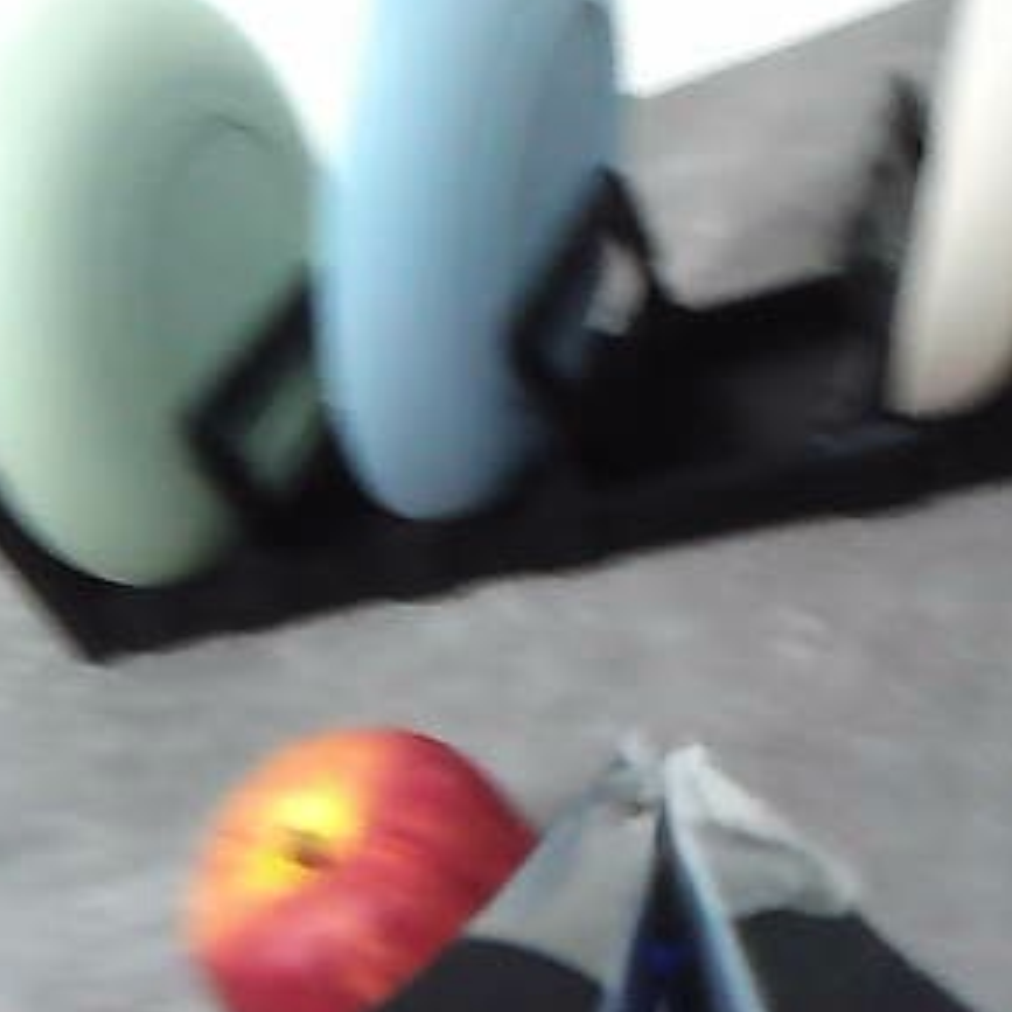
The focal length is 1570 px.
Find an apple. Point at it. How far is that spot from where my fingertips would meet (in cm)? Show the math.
Where the fingertips would meet: at (663, 789), depth ≈ 13.4 cm
Apple: at (362, 842), depth ≈ 30.5 cm
Ahead = object depth - fingertip depth = 30.5 - 13.4 = 17.1 cm
Right of the fingertips ≈ -5.8 cm
Down from the fingertips ≈ 4.3 cm
Distance = √(ahead² + right² + down²) = √(17.1² + (-5.8)² + 4.3²) = 18.6 cm
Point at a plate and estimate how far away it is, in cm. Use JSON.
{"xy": [134, 211], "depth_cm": 47.2}
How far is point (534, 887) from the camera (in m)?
0.10
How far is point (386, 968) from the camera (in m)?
0.29
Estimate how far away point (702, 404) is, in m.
0.52
